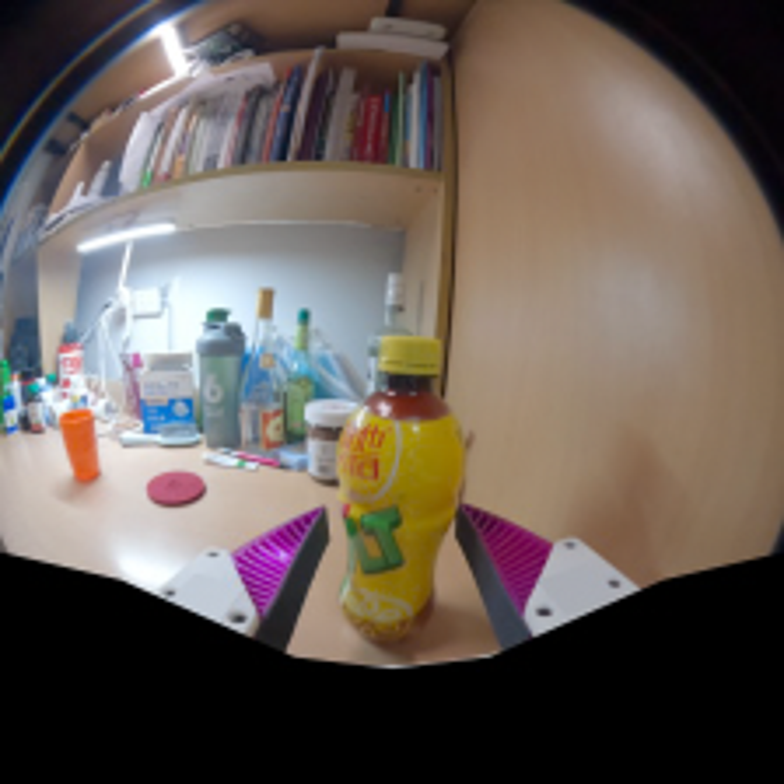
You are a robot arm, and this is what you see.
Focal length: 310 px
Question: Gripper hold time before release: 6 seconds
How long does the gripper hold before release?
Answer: 6 seconds

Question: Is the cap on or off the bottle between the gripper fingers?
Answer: The yellow cap is on.

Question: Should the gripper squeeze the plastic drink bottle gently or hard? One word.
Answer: Gently

Question: Determine whether the yellow bottle near x=397, y=491 is wider than 4.7 in.
Answer: no

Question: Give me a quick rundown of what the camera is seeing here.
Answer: A gripper with purple ribbed fingers is at a wooden desk, with a yellow-labelled drink bottle between its jaws. Behind it are an orange cup, a dark red disc and a cluster of bottles and jars. A shelf packed with books runs above the desk, with lights on.

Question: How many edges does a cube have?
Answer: 12 edges

